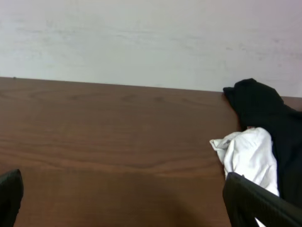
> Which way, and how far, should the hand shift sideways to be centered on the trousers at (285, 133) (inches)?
11 inches to the right.
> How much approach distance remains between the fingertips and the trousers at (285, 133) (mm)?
234 millimeters.
